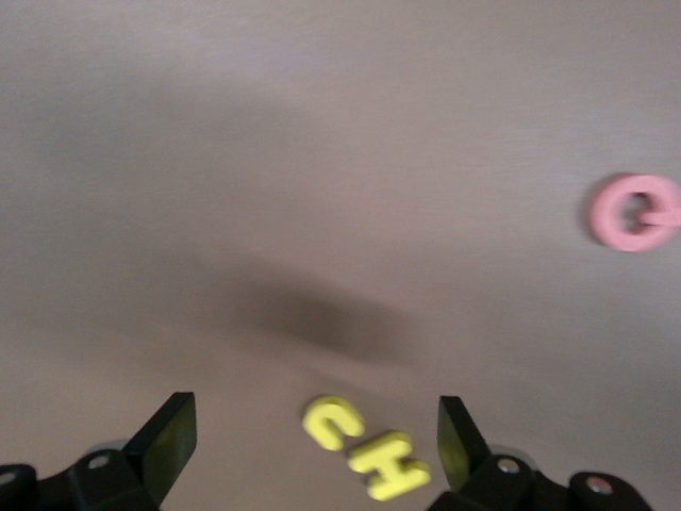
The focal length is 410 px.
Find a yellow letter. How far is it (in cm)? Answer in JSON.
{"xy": [330, 419], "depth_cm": 21.5}
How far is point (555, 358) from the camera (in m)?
0.198
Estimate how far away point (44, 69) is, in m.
0.182
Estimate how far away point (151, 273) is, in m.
0.203
